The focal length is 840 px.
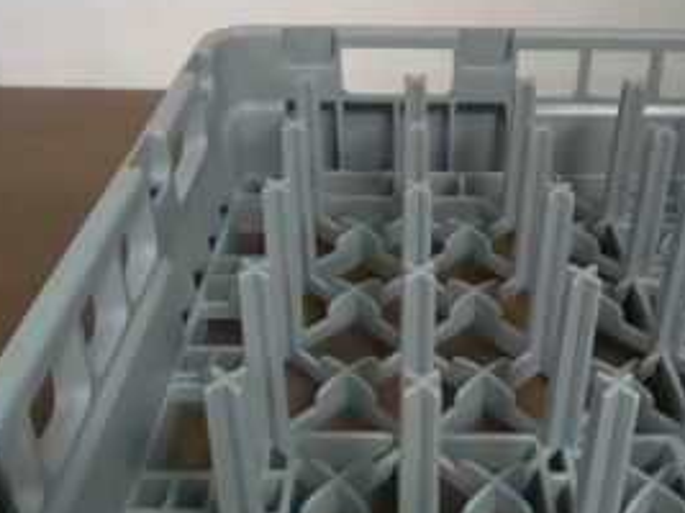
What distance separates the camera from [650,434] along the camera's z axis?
12.30 inches

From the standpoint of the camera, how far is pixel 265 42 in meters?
0.453

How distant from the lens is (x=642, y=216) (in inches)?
15.34

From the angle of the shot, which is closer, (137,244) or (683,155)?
(137,244)

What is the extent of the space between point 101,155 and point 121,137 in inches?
1.16

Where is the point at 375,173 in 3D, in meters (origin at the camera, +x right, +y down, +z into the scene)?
(0.020, -0.048, 0.476)

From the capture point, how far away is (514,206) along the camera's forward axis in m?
0.451

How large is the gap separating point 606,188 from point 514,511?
0.219 m

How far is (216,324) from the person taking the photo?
15.54 inches

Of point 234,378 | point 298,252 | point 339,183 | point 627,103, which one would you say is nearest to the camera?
point 234,378

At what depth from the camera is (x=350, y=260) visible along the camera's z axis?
1.380 feet

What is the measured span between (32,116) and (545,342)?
417mm

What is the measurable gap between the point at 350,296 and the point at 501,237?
0.101 metres

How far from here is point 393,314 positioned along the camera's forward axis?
0.390m

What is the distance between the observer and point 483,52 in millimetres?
450

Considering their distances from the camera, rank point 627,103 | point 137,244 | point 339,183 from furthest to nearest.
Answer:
point 339,183, point 627,103, point 137,244

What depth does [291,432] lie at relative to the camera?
32.3 centimetres

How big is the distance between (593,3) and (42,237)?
0.400 meters

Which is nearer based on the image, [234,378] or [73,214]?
[234,378]

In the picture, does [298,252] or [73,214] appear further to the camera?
[73,214]

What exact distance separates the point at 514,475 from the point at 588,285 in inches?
2.80

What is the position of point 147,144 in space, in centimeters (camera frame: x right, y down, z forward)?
(-7.8, -4.6, 34.0)

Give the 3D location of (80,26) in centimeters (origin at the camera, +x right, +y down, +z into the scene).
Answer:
(-19.2, -17.1, 61.9)
